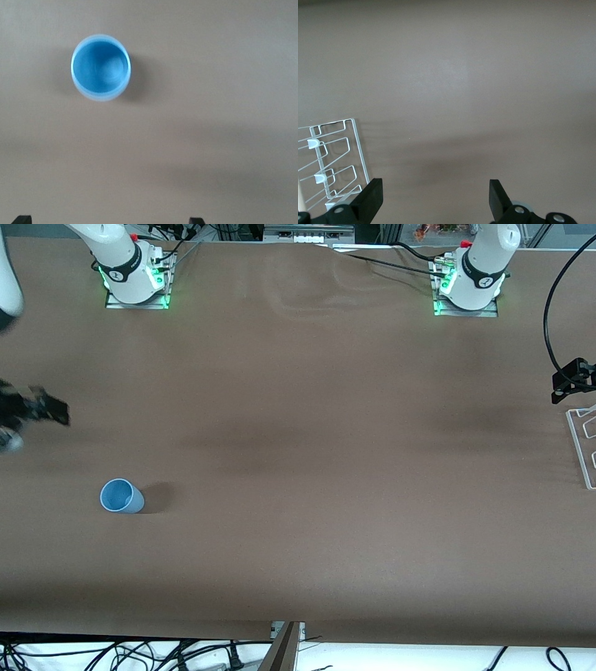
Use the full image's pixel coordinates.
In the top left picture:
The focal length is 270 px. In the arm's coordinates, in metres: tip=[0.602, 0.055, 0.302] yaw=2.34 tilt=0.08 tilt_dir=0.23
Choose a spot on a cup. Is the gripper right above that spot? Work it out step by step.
Cup: at (101, 67)
Spot straight below the gripper: (129, 128)
Error right in the picture ≈ -0.045 m
Error up in the picture ≈ 0.102 m
Picture right, in the arm's axes = (cos(yaw), sin(yaw)) = (cos(2.34), sin(2.34)) = (-0.696, 0.718)
Picture up, in the arm's axes = (-sin(yaw), cos(yaw)) = (-0.718, -0.696)
Move = error right * picture right + error up * picture up = -0.045 * (-0.696, 0.718) + 0.102 * (-0.718, -0.696) = (-0.042, -0.103) m
New position = tip + move = (0.602, 0.055) + (-0.042, -0.103) = (0.560, -0.048) m
Distance to move = sqrt((-0.042)^2 + (-0.103)^2) = 0.111 m
Lined up (within 0.02 m)? 0.111 >= 0.02, so no
